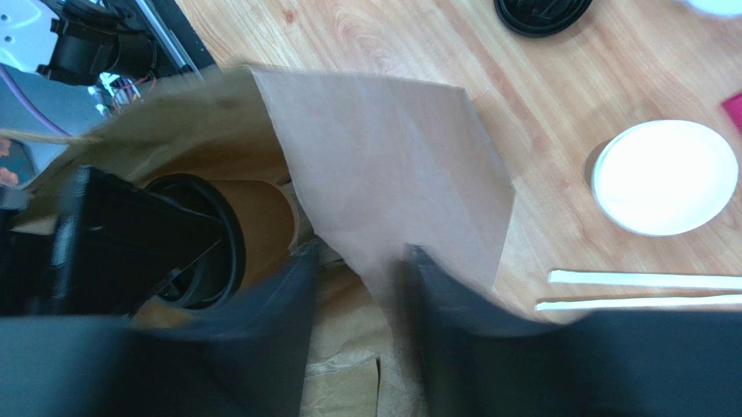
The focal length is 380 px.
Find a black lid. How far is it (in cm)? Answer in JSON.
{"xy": [537, 18], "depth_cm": 36.2}
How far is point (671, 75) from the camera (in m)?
0.358
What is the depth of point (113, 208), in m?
0.159
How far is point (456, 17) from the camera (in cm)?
40.2
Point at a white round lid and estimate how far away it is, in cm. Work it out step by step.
Pixel: (665, 172)
Opposite edges: (665, 120), (665, 235)
Apparent size = 235 - 120 = 115 px
Actual size: about 8.8 cm
Distance = focal length * actual size / apparent size = 380 * 8.8 / 115 = 29.1 cm
